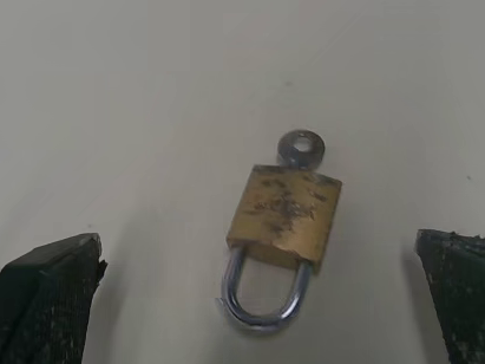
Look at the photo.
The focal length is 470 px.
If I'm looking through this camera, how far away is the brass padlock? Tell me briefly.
The distance between the lens and the brass padlock is 10.9 centimetres.
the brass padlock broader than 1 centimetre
yep
